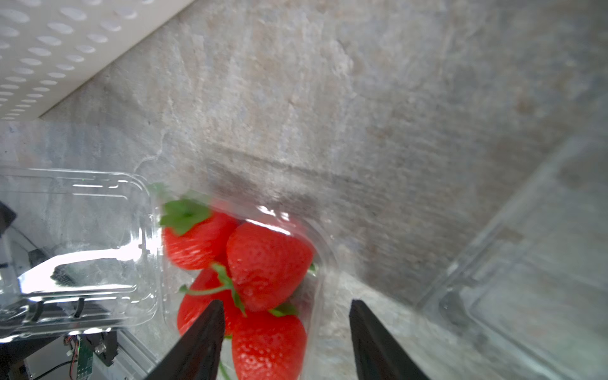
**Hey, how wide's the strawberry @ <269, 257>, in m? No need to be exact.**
0.04 meters

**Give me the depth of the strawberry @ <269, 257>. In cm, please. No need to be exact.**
10 centimeters

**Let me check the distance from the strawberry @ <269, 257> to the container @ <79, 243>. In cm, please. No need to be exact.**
28 centimeters

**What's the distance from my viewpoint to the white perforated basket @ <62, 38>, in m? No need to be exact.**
0.11 meters

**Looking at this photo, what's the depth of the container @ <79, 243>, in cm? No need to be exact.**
25 centimeters

